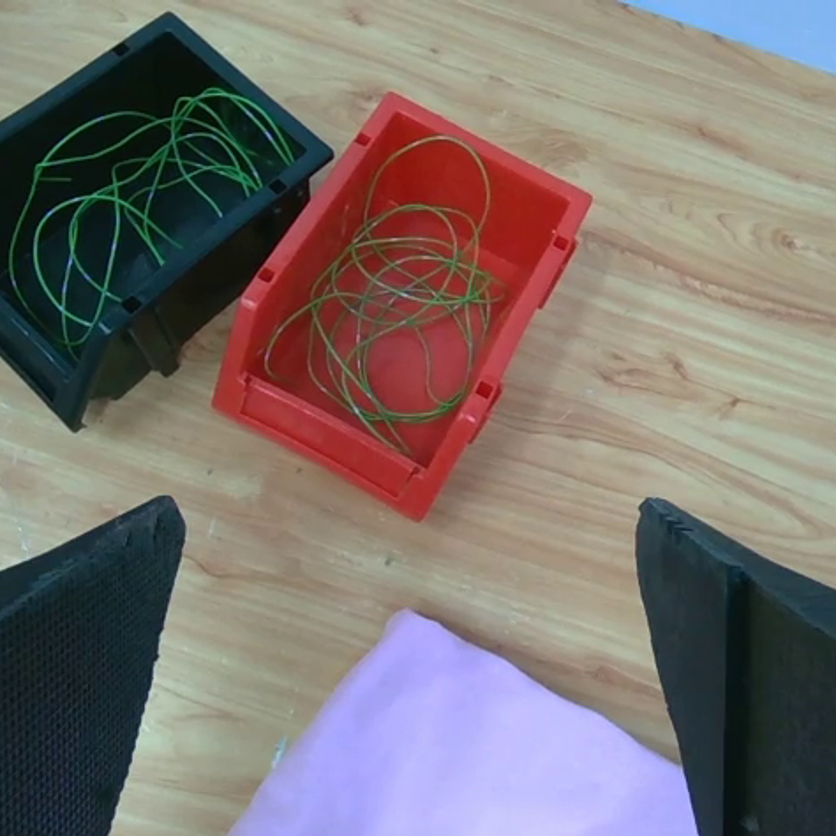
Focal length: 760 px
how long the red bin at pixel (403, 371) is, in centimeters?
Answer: around 18.2 centimeters
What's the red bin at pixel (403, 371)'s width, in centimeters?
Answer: Maybe 11.9 centimeters.
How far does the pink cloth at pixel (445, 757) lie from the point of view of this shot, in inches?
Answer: Looks like 13.1 inches.
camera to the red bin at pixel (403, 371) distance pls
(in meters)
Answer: That's 0.423 meters.
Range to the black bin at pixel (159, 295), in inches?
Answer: The camera is 13.3 inches from the black bin at pixel (159, 295).
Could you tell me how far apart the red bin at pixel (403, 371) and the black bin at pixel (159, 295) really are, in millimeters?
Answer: roughly 138 millimeters
